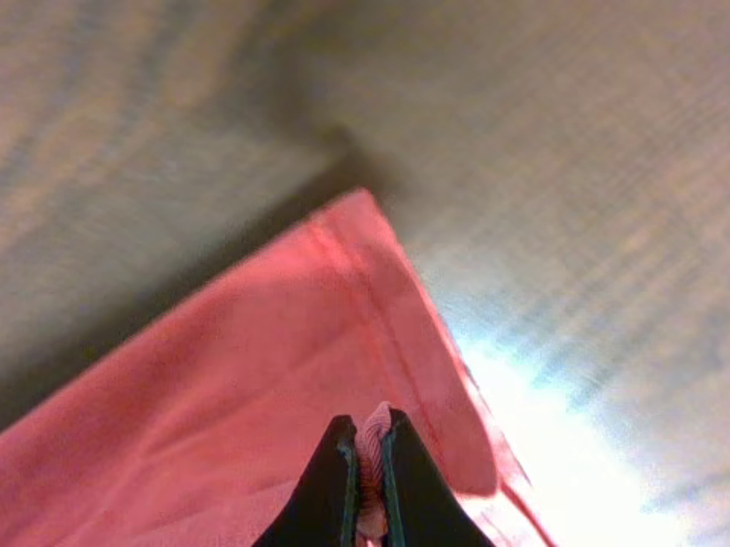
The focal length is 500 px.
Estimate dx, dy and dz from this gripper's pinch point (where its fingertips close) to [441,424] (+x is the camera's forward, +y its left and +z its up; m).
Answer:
(0.082, -0.027, -0.020)

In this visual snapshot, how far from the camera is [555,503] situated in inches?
7.59

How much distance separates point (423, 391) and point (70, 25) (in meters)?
0.165

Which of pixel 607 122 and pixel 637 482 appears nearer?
pixel 607 122

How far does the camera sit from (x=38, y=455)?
0.605 ft

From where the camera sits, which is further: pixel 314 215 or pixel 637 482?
pixel 637 482

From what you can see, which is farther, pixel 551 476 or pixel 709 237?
pixel 551 476

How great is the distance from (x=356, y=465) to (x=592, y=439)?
143mm

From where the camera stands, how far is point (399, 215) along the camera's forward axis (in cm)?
16.6

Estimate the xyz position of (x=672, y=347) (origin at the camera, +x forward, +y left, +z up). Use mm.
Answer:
(176, -111, -27)

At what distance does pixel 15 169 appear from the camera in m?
0.163

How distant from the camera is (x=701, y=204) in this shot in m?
0.163

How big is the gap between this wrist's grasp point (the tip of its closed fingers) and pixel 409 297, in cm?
7.9

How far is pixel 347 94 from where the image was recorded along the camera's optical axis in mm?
156

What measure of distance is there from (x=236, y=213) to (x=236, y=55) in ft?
0.163

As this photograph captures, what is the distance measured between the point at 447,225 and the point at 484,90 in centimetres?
4.4

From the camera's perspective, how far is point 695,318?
17.3 cm

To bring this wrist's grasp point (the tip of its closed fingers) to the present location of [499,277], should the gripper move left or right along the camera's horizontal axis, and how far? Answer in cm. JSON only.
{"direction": "right", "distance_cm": 4.6}

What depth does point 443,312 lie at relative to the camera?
174 mm

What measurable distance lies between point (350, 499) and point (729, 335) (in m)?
0.172

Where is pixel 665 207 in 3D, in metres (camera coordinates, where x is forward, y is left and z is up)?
(0.164, -0.101, 0.022)

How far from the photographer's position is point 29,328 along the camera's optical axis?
0.581ft

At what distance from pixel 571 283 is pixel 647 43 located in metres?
0.079

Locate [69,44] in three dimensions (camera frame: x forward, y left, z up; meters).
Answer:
(0.153, 0.093, 0.072)

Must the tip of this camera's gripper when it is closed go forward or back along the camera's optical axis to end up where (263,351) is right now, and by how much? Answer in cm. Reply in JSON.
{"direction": "forward", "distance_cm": 7.7}
